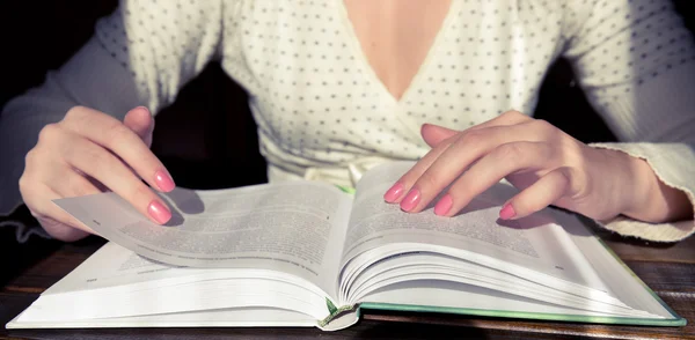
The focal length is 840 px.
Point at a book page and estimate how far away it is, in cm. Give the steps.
Pixel: (232, 228)
Endpoints: (56, 202), (343, 233)
Size in pixels = √((343 − 56)² + (233 − 202)²) = 289 px
Real size ≈ 15.5 cm
Distance from the camera = focal length × real size ÷ size in pixels = 840 × 15.5 ÷ 289 = 45.1 cm
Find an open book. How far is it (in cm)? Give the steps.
Pixel: (336, 264)
Endpoints: (26, 310), (683, 319)
Size in pixels = √((683 − 26)² + (319 − 310)²) = 657 px
Real size ≈ 32.4 cm
Distance from the camera = focal length × real size ÷ size in pixels = 840 × 32.4 ÷ 657 = 41.4 cm
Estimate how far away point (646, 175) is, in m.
0.499
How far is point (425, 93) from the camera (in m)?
0.620
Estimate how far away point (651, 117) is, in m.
0.598
